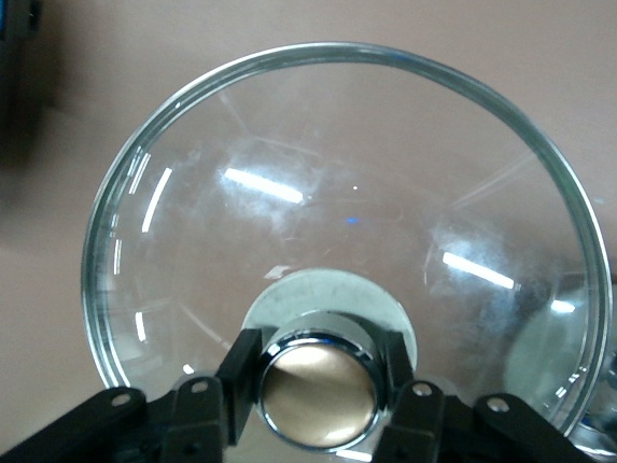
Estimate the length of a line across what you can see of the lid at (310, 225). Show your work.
Actual span ≈ 22.5 cm
Opposite edges: (93, 208), (602, 248)
Span in pixels = √((602 − 93)² + (248 − 208)²) = 511 px
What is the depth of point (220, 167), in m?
0.227
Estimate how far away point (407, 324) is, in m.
0.161
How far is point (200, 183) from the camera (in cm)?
22.0
